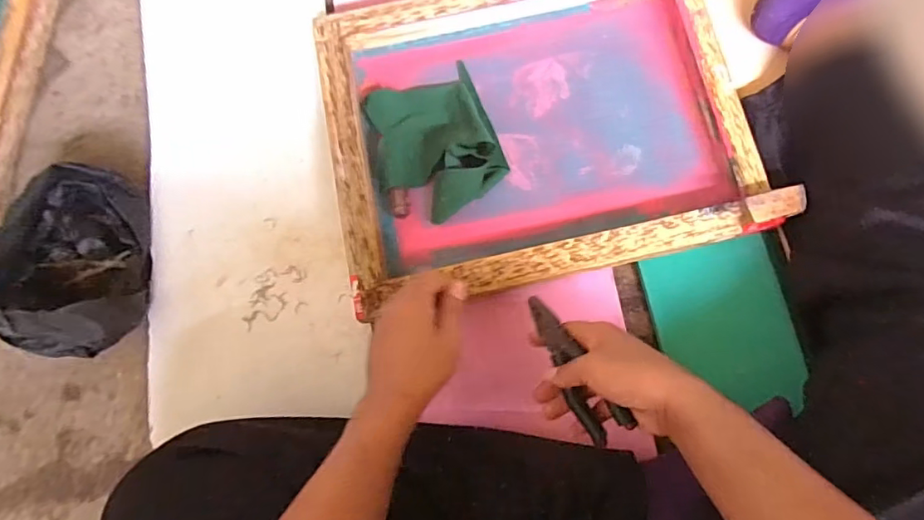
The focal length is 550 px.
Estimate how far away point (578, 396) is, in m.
0.494
